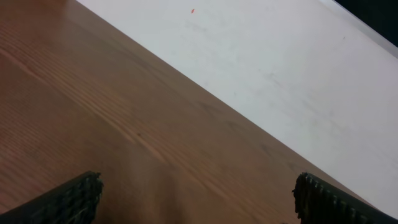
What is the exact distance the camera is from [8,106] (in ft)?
0.81

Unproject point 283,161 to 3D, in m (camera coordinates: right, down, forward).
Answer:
(0.226, 0.132, 0.545)

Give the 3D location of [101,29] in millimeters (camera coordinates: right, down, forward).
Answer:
(-266, -219, 535)

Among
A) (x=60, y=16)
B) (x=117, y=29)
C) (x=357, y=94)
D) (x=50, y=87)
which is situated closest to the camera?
(x=50, y=87)

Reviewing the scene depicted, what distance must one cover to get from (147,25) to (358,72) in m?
0.58

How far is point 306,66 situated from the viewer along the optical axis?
1.740 feet

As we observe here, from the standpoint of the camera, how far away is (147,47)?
597mm

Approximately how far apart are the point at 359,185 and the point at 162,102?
0.69 metres

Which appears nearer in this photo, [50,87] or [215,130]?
[50,87]

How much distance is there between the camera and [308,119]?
23.32 inches

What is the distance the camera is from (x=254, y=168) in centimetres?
43.8

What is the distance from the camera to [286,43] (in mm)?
516

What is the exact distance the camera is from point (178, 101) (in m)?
0.48

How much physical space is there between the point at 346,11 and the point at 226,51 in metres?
0.29

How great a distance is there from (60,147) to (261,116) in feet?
1.70

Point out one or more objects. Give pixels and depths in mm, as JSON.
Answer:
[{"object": "pale wall", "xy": [280, 69], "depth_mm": 547}]

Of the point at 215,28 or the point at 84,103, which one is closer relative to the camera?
the point at 84,103

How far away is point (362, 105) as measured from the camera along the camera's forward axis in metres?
0.55
